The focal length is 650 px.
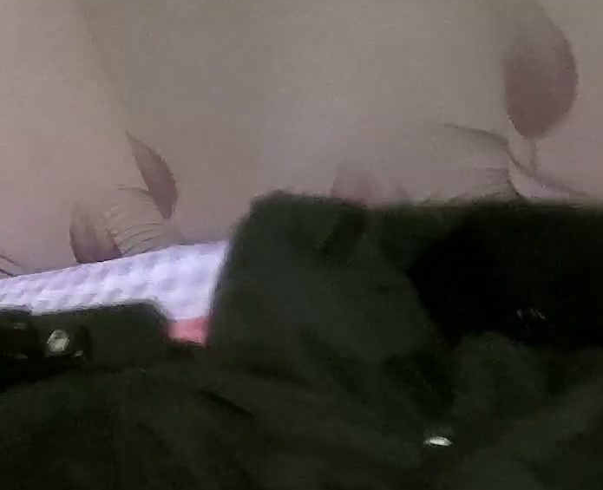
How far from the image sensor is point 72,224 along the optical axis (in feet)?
1.790

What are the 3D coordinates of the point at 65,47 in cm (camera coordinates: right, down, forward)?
(-17.6, -15.6, 45.4)

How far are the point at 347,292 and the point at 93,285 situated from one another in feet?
1.116

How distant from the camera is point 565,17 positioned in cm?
29.2

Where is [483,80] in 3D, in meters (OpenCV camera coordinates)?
(0.096, -0.092, 0.334)

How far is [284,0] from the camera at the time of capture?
1.179ft

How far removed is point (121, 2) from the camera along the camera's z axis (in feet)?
1.245

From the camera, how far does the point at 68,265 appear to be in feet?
1.867

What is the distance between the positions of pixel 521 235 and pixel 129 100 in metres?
0.309

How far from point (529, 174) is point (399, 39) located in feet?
0.343

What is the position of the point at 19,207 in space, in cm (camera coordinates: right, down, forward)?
(-26.3, -4.3, 56.8)

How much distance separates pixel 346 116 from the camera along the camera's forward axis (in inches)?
15.30

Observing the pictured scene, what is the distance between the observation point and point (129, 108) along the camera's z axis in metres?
0.423

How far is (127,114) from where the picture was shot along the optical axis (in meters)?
0.427

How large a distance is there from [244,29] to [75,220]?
25.5 cm

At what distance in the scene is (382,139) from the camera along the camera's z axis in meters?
0.388

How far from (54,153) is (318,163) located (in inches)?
9.58

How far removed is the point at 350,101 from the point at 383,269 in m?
0.207
